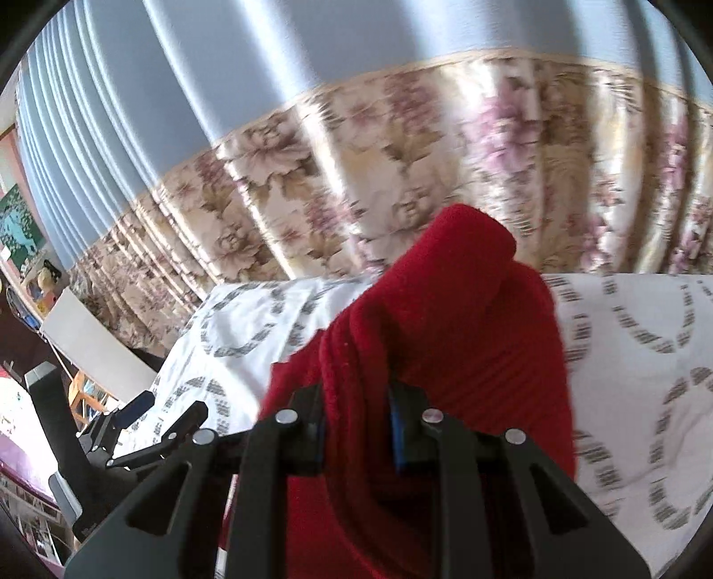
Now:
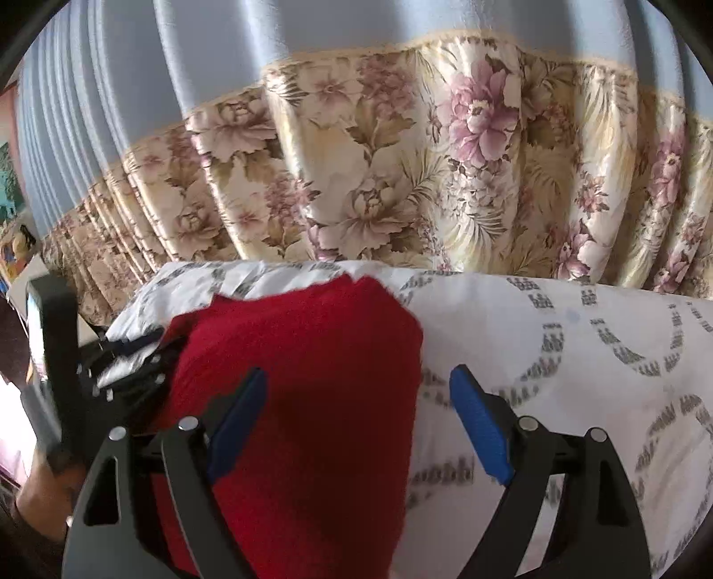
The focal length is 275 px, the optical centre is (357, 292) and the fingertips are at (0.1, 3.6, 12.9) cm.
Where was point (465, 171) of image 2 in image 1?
[496, 182]
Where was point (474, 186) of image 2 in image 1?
[505, 195]
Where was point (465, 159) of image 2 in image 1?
[495, 171]
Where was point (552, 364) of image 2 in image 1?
[582, 350]
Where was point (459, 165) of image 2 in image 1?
[489, 177]
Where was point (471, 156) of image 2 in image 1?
[501, 169]
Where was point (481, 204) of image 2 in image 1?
[512, 210]
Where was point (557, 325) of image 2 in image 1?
[583, 316]
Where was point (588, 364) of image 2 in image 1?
[612, 348]
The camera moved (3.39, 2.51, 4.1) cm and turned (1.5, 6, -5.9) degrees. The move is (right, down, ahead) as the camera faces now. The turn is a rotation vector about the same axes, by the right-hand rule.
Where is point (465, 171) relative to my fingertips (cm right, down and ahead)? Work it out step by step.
Match in image 1: (496, 182)
Lens distortion: noticeable, but triangulation still works here
Corrected for the turn = (496, 182) rotated by (-1.5, -6, 5.9) degrees = (470, 208)
Parallax in y = 208 - 171 = 37 px
Pixels from centre = 208 - 292 = -84 px
Depth = (focal length * move down - pixels from centre * move ahead) / parallax = (275 * 2.51 - (-84) * 4.1) / 37 = (690.25 - (-344.4)) / 37 = 1034.65 / 37 = 28.0 cm
Right of the camera ≈ 12.6 cm
Down from the camera ≈ -14.1 cm
From the fingertips = (right, down, depth) - fingertips = (12.6, -14.1, 28.0) - (0.1, 3.6, 12.9) = (12.5, -17.7, 15.1) cm
Would the fingertips close on that exact spot? no
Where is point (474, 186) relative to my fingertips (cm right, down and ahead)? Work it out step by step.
Match in image 1: (505, 195)
Lens distortion: noticeable, but triangulation still works here
Corrected for the turn = (505, 195) rotated by (-1.5, -6, 5.9) degrees = (477, 221)
Parallax in y = 221 - 186 = 35 px
Pixels from centre = 221 - 292 = -71 px
Depth = (focal length * move down - pixels from centre * move ahead) / parallax = (275 * 2.51 - (-71) * 4.1) / 35 = (690.25 - (-291.1)) / 35 = 981.35 / 35 = 28.0 cm
Right of the camera ≈ 13.5 cm
Down from the camera ≈ -12.3 cm
From the fingertips = (right, down, depth) - fingertips = (13.5, -12.3, 28.0) - (0.1, 3.6, 12.9) = (13.4, -15.9, 15.1) cm
Would the fingertips close on that exact spot? no
